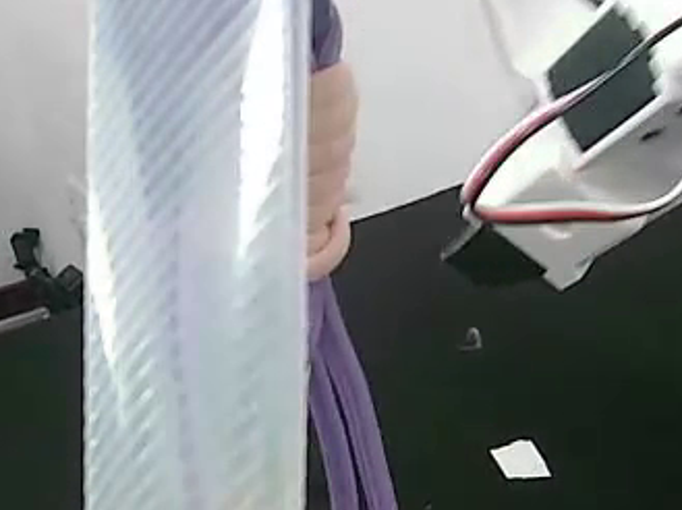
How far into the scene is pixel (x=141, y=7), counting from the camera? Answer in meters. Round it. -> 0.13m
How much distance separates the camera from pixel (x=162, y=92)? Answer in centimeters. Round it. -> 13cm
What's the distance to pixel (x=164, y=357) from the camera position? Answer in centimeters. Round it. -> 13cm
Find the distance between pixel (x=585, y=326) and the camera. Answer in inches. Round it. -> 25in
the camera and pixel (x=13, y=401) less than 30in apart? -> Yes
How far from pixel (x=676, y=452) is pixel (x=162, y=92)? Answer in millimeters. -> 448mm
